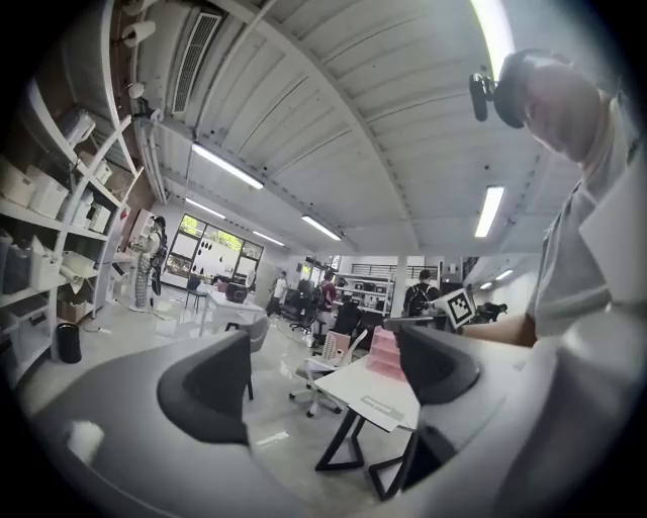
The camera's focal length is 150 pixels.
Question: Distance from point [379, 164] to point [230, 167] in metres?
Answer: Around 1.99 m

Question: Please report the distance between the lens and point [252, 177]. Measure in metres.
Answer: Around 2.00 m

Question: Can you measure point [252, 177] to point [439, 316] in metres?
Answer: Around 2.57 m

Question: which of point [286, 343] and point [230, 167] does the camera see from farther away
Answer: Point [286, 343]

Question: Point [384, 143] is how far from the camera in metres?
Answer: Around 1.45 m

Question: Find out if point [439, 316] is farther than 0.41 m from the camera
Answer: No

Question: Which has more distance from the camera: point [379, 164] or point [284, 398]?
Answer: Point [379, 164]

